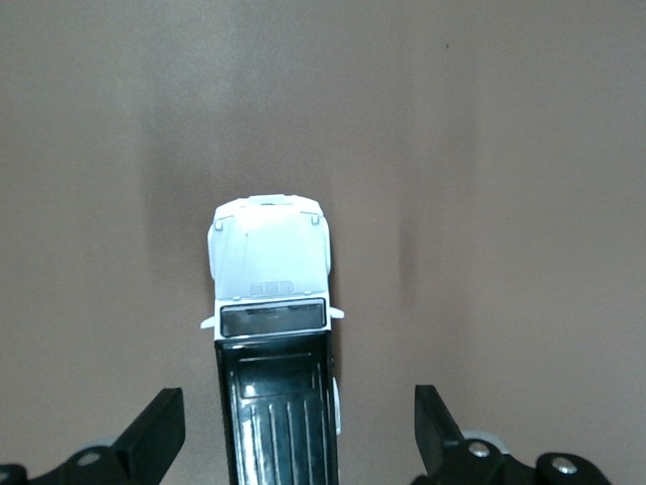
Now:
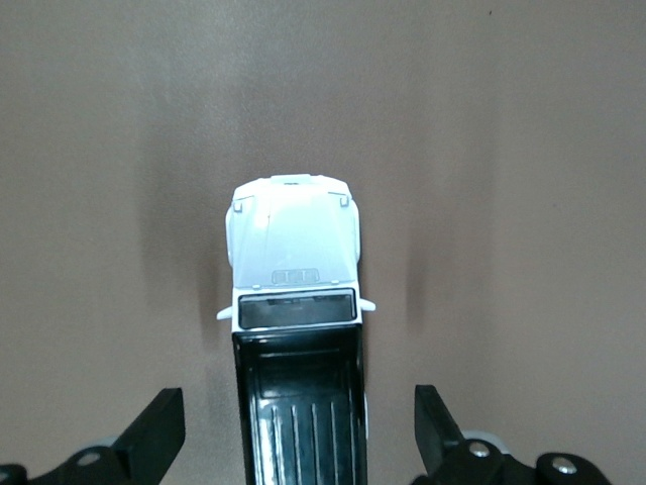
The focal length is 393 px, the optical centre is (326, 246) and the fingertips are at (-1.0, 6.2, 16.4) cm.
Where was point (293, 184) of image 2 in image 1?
[268, 204]
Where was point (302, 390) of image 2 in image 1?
[278, 390]
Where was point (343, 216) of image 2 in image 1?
[314, 233]
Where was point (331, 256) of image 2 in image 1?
[304, 269]
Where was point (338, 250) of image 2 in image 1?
[310, 263]
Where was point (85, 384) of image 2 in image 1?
[76, 389]
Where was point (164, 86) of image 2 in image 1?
[148, 112]
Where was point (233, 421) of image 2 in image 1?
[217, 420]
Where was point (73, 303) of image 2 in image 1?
[64, 314]
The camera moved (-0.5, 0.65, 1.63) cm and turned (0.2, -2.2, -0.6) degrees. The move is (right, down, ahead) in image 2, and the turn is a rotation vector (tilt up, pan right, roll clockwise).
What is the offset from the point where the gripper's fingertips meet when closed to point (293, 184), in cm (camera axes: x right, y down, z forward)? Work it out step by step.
Match in image 1: (268, 204)
Lens distortion: small
Without the rotation = (268, 204) rotated by (-0.2, 2.2, 0.6) degrees = (284, 205)
Shift in y = 205 - 184 = 21 px
Pixels from centre = 205 - 246 = -41 px
Depth = (focal length × move down - pixels from centre × move ahead) / shift = (393 × 0.65 - (-41) × 1.63) / 21 = (255.45 - (-66.83)) / 21 = 322.28 / 21 = 15.3 cm
Right of the camera = (x - centre x) × depth / focal length = (293 - 326) × 15.3 / 393 = -1.3 cm
Down from the camera = (y - centre y) × depth / focal length = (184 - 246) × 15.3 / 393 = -2.4 cm
From the fingertips = (right, down, depth) - fingertips = (-1.3, -2.4, 15.3) - (-1.0, 6.2, 16.4) = (-0.3, -8.6, -1.1) cm
Between the fingers? no
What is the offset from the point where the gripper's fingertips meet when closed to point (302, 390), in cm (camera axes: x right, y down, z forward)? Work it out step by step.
Match in image 1: (278, 390)
Lens distortion: small
Without the rotation = (278, 390) rotated by (-0.2, 2.2, 0.6) degrees = (292, 391)
Shift in x = 292 - 302 = -10 px
Pixels from centre = 292 - 326 = -34 px
Depth = (focal length × move right - pixels from centre × move ahead) / shift = (393 × (-0.5) - (-34) × 1.63) / (-10) = (-196.5 - (-55.42)) / (-10) = -141.08 / (-10) = 14.1 cm
Right of the camera = (x - centre x) × depth / focal length = (302 - 326) × 14.1 / 393 = -0.9 cm
Down from the camera = (y - centre y) × depth / focal length = (390 - 246) × 14.1 / 393 = 5.2 cm
From the fingertips = (right, down, depth) - fingertips = (-0.9, 5.2, 14.1) - (-1.0, 6.2, 16.4) = (0.1, -1.0, -2.3) cm
Between the fingers? maybe
